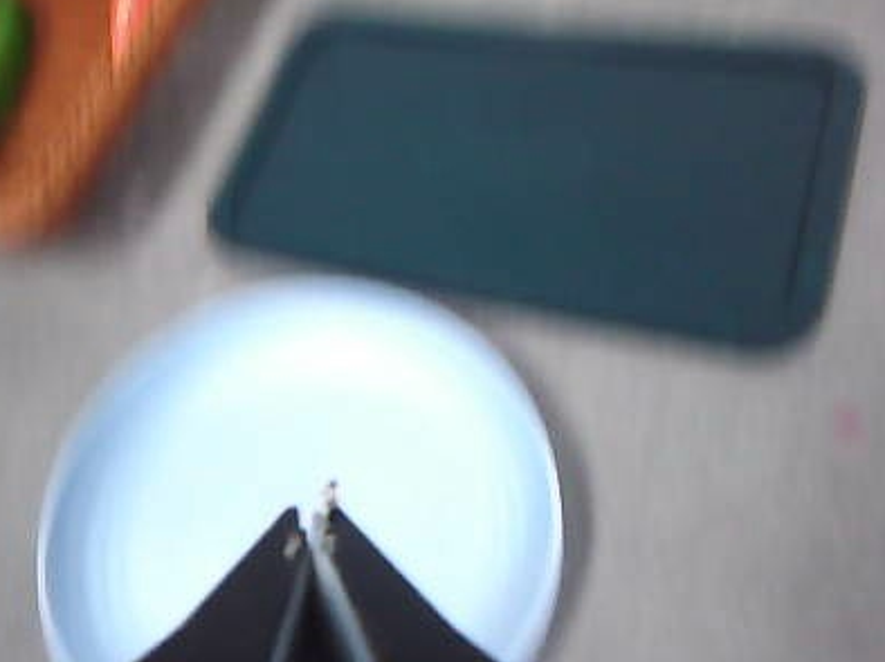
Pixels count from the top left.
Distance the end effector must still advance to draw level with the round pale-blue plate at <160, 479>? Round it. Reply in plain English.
Along where the gripper points, the separation between its tips and the round pale-blue plate at <160, 479> is 11 inches.

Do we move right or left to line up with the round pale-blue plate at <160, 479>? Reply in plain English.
To line up with the round pale-blue plate at <160, 479>, the gripper must shift left.

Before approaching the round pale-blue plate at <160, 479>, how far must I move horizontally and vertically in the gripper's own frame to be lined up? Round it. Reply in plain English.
To line the gripper up with the round pale-blue plate at <160, 479> in its own frame, it should move 3 inches left and 5 inches down.

